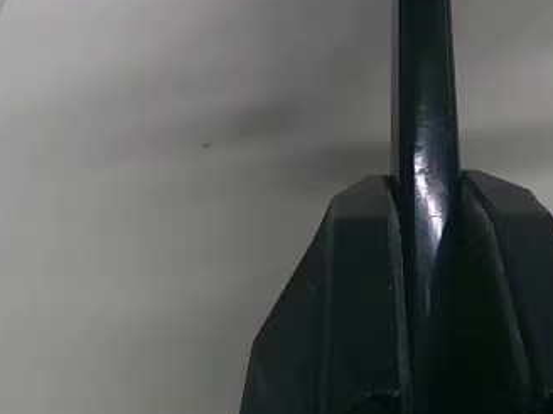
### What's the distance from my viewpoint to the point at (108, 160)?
23.3 centimetres

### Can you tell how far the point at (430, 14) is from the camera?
10.1 centimetres

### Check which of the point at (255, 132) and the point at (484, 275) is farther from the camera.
the point at (255, 132)

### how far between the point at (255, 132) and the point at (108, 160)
5.5 centimetres

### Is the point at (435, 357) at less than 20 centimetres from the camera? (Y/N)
Y

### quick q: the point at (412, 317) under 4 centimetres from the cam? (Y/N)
N

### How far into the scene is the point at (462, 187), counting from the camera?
8.8 centimetres

